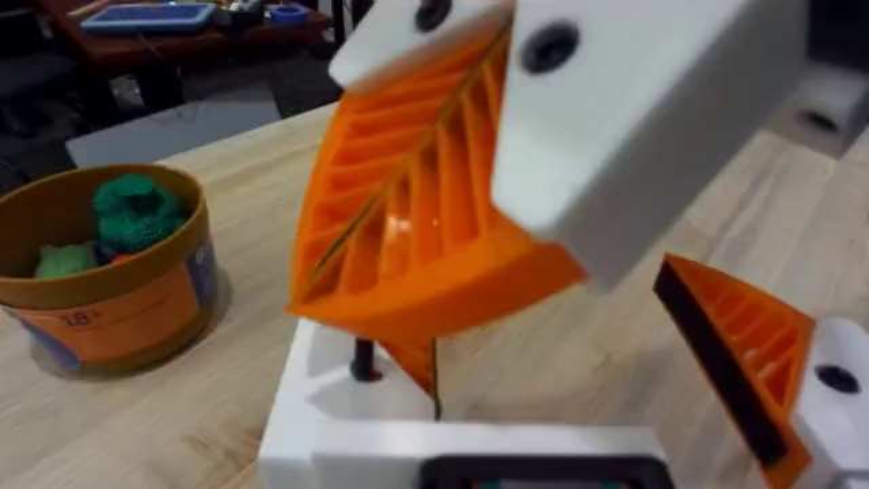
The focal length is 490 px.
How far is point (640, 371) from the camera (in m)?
0.37
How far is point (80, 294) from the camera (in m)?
0.28
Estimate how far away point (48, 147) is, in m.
2.46
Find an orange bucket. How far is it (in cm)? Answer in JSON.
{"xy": [124, 306], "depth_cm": 30.4}
